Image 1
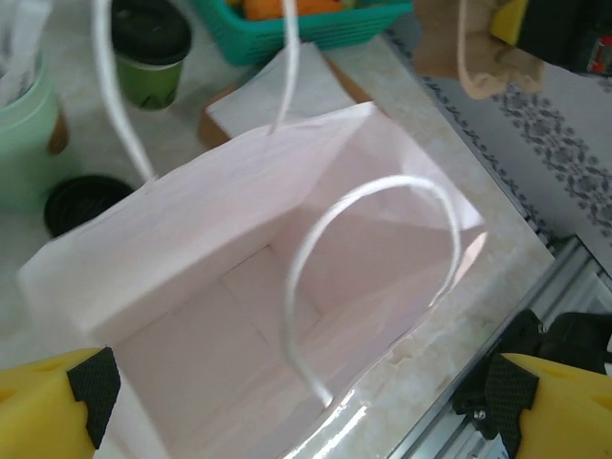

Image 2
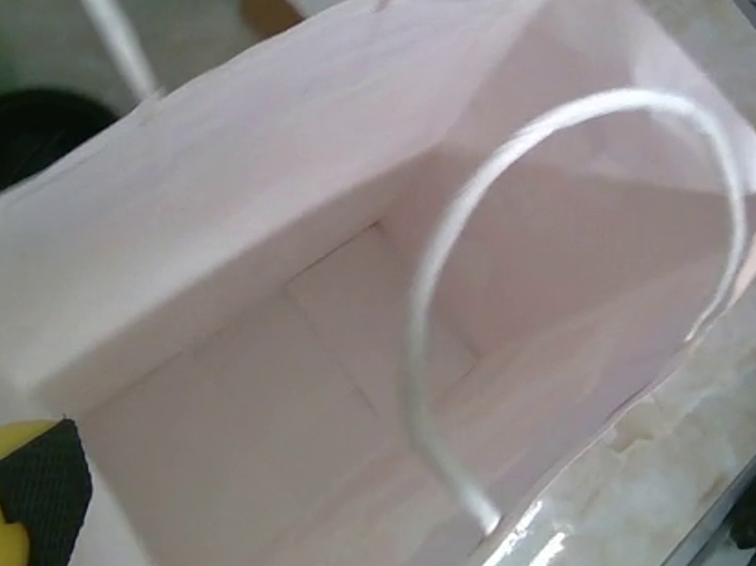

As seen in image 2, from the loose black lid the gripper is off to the right.
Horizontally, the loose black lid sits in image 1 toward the left.
